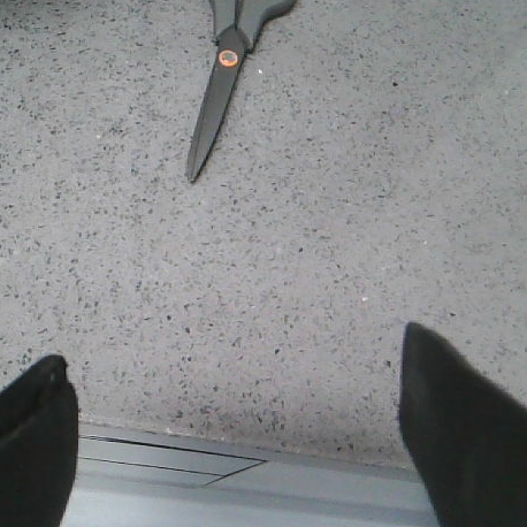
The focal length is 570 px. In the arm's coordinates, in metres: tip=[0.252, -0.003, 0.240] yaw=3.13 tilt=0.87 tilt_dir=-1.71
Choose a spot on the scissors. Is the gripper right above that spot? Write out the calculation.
Scissors: pixel (241, 17)
Going straight down, the gripper lands at: (197, 469)
Error right in the picture ≈ 0.019 m
Error up in the picture ≈ 0.246 m
Picture right, in the arm's axes = (cos(yaw), sin(yaw)) = (cos(3.13), sin(3.13)) = (-1.000, 0.012)
Picture up, in the arm's axes = (-sin(yaw), cos(yaw)) = (-0.012, -1.000)
Move = error right * picture right + error up * picture up = 0.019 * (-1.000, 0.012) + 0.246 * (-0.012, -1.000) = (-0.022, -0.246) m
New position = tip + move = (0.252, -0.003) + (-0.022, -0.246) = (0.230, -0.249) m
Length of the move = sqrt((-0.022)^2 + (-0.246)^2) = 0.247 m
Lined up (within 0.02 m)? 0.247 >= 0.02, so no
